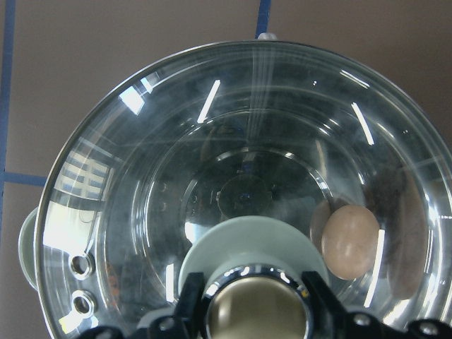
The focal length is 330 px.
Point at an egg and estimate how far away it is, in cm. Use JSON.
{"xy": [350, 231], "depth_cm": 23.8}
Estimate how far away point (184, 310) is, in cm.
11.9
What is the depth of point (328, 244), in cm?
24.6
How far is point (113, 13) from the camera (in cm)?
30.7
